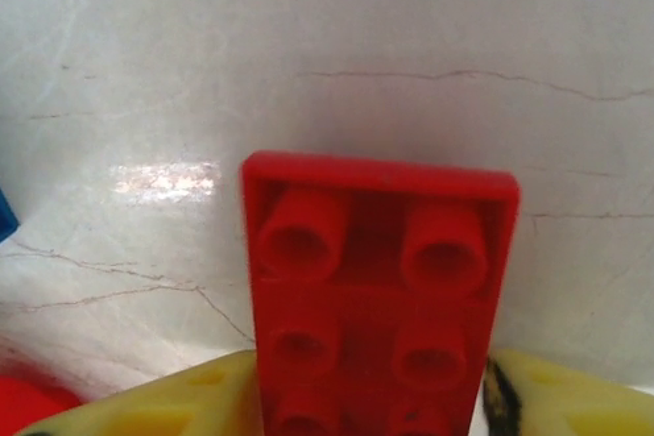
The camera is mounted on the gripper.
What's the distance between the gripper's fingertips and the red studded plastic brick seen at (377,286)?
0.032 m
